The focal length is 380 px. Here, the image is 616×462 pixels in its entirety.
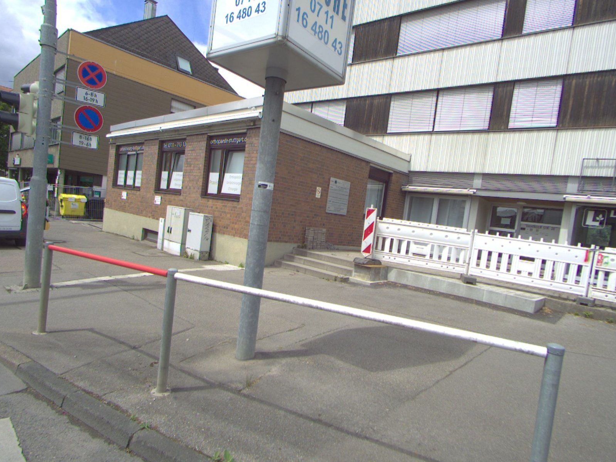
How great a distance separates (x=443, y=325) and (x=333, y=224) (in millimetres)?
6497

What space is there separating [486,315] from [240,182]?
22.9ft

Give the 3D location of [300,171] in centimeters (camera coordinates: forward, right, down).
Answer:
(1070, -20, -159)

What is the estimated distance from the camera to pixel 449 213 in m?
14.2

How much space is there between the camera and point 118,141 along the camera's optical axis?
16.4 m

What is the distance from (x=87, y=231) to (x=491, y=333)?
17692 mm

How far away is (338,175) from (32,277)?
8372 millimetres

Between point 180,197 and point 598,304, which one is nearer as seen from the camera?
point 598,304

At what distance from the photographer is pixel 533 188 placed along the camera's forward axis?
12.4 m

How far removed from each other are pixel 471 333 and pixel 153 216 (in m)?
11.7

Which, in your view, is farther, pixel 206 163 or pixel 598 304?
pixel 206 163

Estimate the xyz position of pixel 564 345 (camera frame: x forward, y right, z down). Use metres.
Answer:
(5.30, 3.58, 1.54)

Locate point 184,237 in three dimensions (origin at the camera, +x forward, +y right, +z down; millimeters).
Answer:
(11372, -3702, 195)

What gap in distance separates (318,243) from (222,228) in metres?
2.81

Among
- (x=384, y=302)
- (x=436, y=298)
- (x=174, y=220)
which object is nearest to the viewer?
(x=384, y=302)

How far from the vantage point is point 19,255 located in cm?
894

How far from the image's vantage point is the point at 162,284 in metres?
7.07

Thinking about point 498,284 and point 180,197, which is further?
point 180,197

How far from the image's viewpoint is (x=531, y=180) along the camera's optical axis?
41.0 ft

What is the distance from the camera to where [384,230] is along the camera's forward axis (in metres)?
9.01

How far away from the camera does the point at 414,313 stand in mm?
6323

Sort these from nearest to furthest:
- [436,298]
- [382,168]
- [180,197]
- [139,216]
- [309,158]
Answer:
[436,298], [309,158], [180,197], [382,168], [139,216]

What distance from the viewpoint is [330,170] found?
11562 mm
